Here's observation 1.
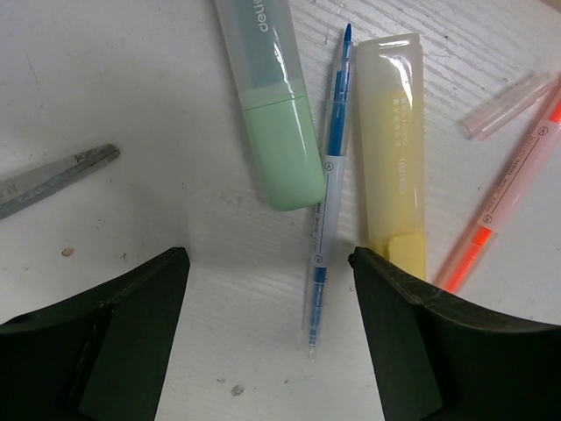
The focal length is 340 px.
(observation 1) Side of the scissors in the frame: left.
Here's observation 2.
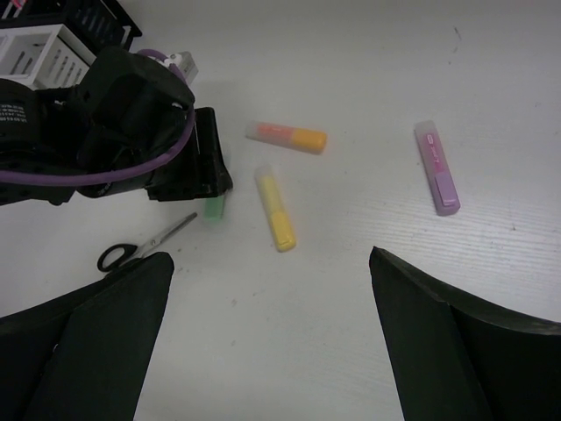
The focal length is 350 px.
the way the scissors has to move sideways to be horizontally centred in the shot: right.
